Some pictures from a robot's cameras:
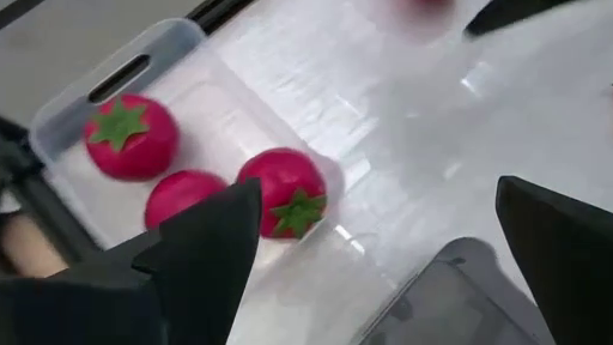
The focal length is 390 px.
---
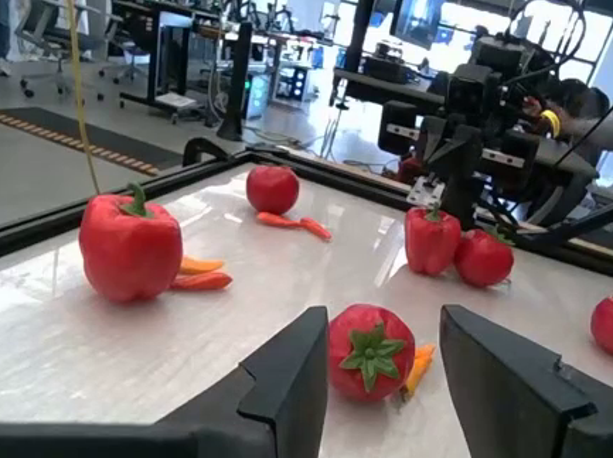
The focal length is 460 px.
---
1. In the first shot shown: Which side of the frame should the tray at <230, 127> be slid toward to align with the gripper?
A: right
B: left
A: right
